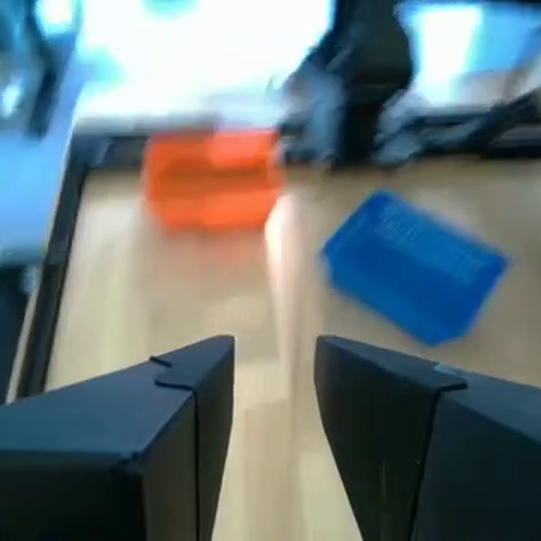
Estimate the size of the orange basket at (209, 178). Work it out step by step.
True size ≈ 16.4 cm
Opposite edges: (145, 183), (279, 178)
Apparent size = √((279 - 145)² + (183 - 178)²) = 134 px
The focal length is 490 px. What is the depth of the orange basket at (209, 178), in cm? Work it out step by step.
Distance = focal length × true size / apparent size = 490 × 16.4 / 134 = 60.0 cm
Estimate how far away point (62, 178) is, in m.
0.65
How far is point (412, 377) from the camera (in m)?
0.07
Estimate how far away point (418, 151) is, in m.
0.63
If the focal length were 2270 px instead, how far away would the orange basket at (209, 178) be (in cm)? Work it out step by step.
Distance = focal length × true size / apparent size = 2270 × 16.4 / 134 = 277.8 cm
